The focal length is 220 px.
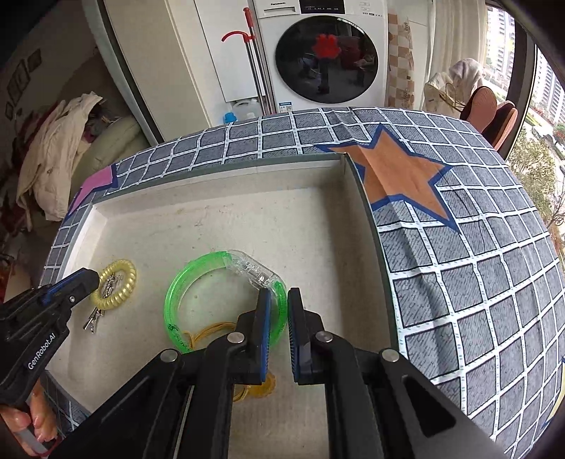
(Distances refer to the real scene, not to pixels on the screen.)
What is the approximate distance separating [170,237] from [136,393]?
0.498 ft

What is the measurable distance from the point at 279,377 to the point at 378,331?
0.061m

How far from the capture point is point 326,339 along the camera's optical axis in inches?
2.93

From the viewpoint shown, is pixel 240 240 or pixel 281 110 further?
pixel 281 110

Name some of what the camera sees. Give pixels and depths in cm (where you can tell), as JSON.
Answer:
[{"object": "blue-grey chequered cloth", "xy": [459, 282], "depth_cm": 11.7}, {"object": "green bangle", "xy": [180, 279]}, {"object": "orange star", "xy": [399, 177], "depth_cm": 17.7}]

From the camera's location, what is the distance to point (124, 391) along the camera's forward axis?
42 mm

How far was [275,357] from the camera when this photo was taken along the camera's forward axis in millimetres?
115

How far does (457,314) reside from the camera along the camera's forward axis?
0.343 feet

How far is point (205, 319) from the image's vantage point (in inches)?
5.26

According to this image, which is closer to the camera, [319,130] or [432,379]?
[432,379]

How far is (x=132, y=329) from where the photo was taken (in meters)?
0.135

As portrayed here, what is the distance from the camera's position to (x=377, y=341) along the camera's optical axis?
9.7 centimetres

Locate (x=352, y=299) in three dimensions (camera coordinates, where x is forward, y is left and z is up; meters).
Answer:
(0.126, -0.047, -0.036)

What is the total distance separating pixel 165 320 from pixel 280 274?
8.2 cm

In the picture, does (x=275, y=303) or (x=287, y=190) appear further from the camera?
(x=287, y=190)

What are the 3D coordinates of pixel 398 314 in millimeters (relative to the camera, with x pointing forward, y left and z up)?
(118, -78, -47)

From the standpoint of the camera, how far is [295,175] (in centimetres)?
17.1

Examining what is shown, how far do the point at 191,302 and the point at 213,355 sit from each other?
3.36 inches
